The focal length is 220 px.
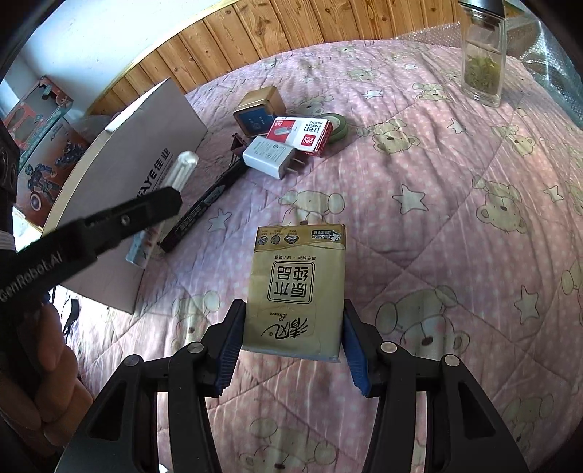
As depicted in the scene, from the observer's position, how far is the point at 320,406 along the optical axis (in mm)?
113

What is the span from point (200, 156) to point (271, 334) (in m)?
0.277

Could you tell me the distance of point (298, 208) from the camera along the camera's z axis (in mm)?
185

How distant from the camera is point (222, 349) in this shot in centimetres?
7.6

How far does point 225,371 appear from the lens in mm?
75

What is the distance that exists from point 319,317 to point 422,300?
0.235 feet

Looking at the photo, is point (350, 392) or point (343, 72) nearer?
point (350, 392)

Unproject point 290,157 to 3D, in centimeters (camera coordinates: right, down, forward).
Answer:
(-0.1, -8.4, 19.9)

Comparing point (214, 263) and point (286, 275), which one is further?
point (214, 263)

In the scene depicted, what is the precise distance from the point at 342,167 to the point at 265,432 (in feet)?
0.726

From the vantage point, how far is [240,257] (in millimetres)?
182

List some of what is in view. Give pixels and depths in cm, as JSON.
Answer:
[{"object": "tissue pack", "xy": [297, 287], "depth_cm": 11.2}]

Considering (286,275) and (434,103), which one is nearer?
(286,275)

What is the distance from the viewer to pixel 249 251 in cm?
18.2

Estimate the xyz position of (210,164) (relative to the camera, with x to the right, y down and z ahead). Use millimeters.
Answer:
(-106, -108, 265)

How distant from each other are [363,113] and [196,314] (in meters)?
0.272

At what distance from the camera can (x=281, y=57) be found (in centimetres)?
40.8

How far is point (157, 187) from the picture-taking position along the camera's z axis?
0.798 ft
